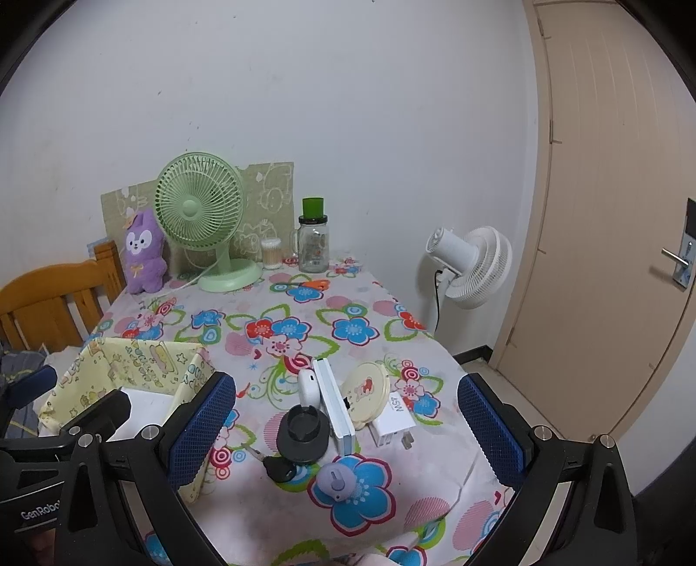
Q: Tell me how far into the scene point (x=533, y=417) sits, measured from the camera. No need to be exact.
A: I'd estimate 102cm.
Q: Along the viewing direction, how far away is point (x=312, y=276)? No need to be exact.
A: Somewhere near 66cm.
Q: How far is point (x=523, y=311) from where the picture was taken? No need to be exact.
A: Point (x=523, y=311) sits about 111cm away.
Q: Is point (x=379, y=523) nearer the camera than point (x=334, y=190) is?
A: Yes.
